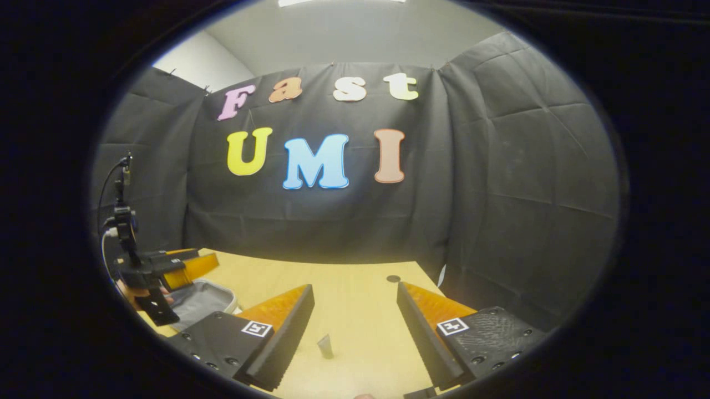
Question: Is pixel [332, 308] in front of pixel [323, 242], as seen from the camera? Write 1 for yes and 0 for no.
Answer: 1

Question: In three-dimensional space, how far apart are the black cloth wall near [333, 221] and pixel [332, 308] (centimetres)?
Answer: 48.0 cm.

Question: Give me the range from the camera to the black cloth wall near [333, 221]. Use centimetres.
Answer: 83.8 cm.

Question: Find the distance between pixel [219, 255] and pixel [323, 242]. Use centimetres.
Answer: 56.9 cm.

Question: Give me the depth of pixel [303, 193]. Use centimetres.
Answer: 83.0 cm.

Question: the depth at pixel [354, 138] (centimetres)?
Answer: 81.5 cm.

Question: Could you tell me how far apart pixel [441, 84] and pixel [303, 193] really are (centimetres)?
Answer: 112.4 cm.

Question: What distance separates pixel [219, 255] from the camera (centimetres)?
Answer: 66.3 cm.

